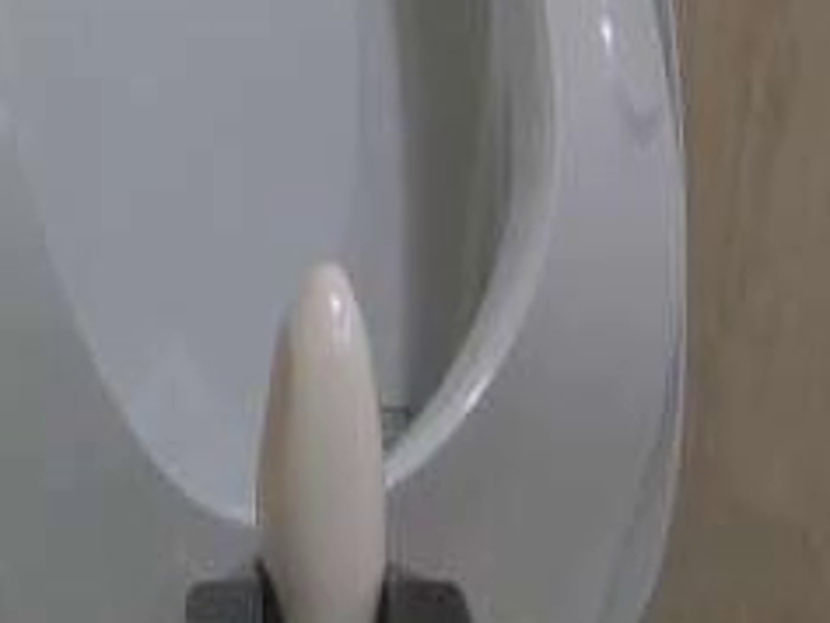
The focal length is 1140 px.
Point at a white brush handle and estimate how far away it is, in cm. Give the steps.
Position in the image: (320, 481)
Edge pixels: (259, 509), (382, 504)
Size in pixels = sqrt((382 - 259)**2 + (509 - 504)**2) = 123 px
Actual size ~ 2.0 cm
Distance from the camera = focal length * actual size / size in pixels = 1140 * 2.0 / 123 = 18.5 cm
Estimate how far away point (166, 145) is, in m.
0.358
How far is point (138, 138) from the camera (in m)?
0.349
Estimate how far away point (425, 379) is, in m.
0.424
